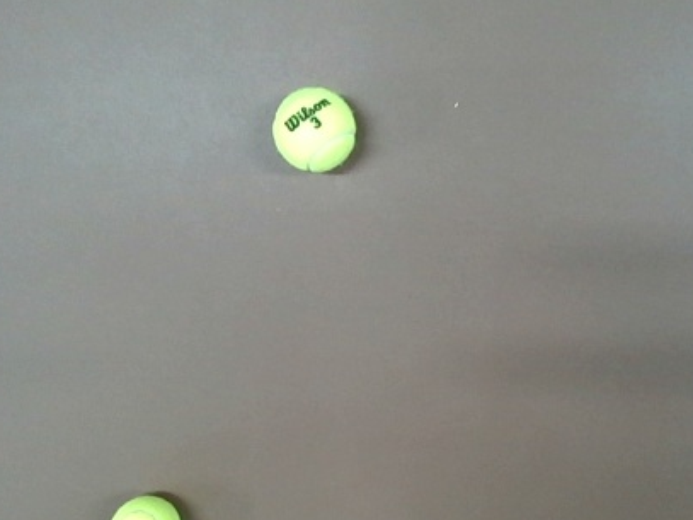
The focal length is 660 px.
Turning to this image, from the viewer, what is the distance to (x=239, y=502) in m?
0.663

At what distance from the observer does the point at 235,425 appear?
0.652 metres

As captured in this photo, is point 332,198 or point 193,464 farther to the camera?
point 193,464

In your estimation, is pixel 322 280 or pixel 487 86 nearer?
pixel 487 86

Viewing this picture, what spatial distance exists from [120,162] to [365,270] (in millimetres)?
245

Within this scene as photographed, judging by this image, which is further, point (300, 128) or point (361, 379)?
point (361, 379)

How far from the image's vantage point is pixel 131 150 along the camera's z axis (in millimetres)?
627

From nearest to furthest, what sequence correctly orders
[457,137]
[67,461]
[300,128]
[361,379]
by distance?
1. [300,128]
2. [457,137]
3. [361,379]
4. [67,461]

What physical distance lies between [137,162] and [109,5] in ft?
0.440

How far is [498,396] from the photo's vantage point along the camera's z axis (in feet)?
2.028

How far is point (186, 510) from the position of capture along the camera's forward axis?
2.202ft

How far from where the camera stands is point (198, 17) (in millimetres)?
604

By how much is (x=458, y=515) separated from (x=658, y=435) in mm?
211

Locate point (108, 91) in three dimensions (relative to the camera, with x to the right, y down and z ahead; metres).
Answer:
(-0.213, -0.150, 0.622)

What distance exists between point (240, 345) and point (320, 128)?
224 mm

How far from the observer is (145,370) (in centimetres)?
65.5

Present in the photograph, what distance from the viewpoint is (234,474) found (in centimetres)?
65.9

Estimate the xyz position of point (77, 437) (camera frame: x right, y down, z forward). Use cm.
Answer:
(-27.3, 18.1, 67.3)

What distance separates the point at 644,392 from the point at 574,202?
0.639 ft

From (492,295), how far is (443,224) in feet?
0.265

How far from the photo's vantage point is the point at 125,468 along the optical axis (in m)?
0.672

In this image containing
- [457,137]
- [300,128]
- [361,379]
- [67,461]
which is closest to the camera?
[300,128]

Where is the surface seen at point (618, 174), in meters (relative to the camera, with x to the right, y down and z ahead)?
(0.242, -0.076, 0.580)
